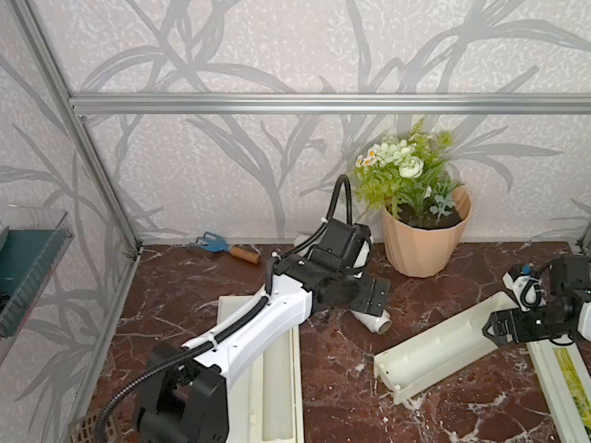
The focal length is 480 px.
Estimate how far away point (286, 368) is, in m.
0.920
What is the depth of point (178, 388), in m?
0.564
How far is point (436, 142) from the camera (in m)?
0.991
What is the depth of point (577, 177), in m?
1.132
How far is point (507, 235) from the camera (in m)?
1.268
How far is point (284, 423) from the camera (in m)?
0.845
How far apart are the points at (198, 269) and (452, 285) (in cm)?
62.5
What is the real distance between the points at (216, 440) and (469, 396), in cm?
59.2
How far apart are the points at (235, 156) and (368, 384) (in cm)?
58.4
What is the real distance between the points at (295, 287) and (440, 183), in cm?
59.6
